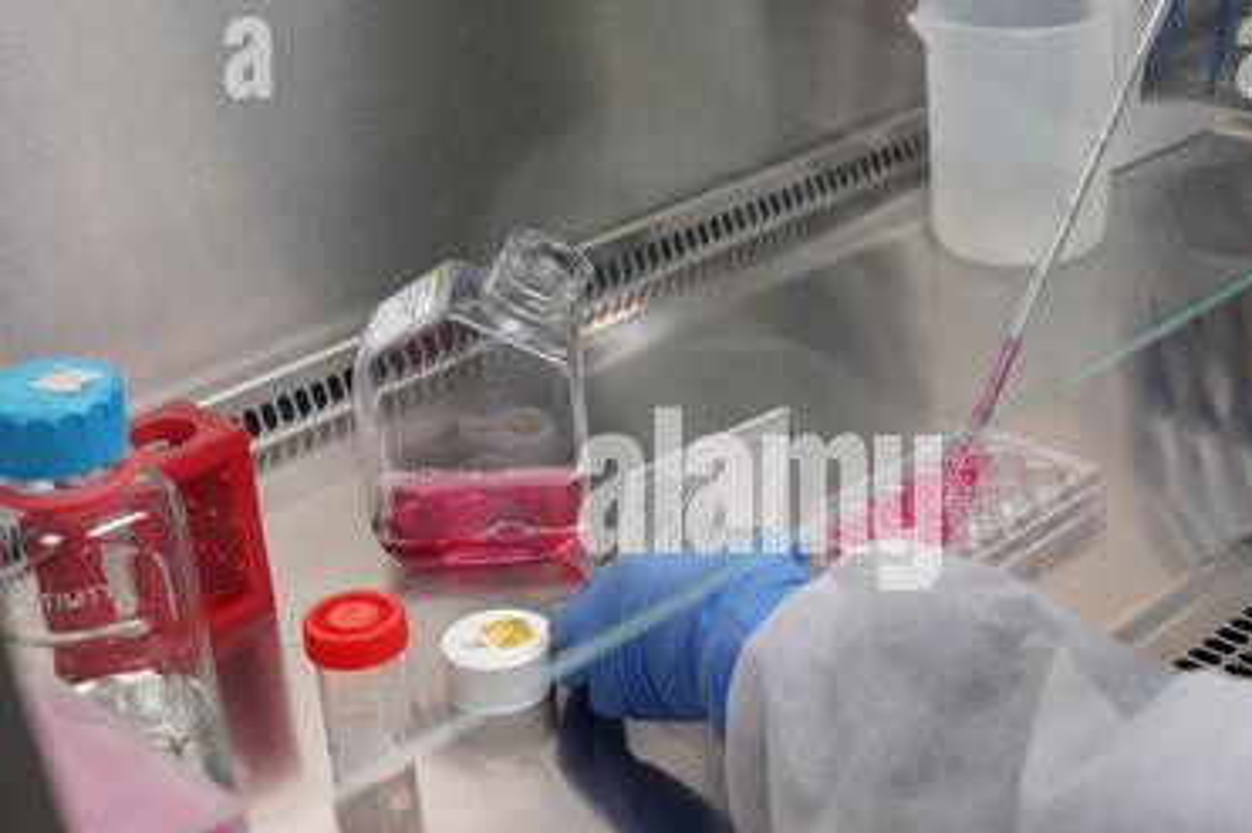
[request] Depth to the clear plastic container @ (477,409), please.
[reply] 108.1 centimeters
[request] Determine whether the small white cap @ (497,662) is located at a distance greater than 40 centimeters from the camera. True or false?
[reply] true
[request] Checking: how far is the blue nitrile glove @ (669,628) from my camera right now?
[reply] 91.4 centimeters
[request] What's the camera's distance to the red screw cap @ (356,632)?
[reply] 90.7 centimeters
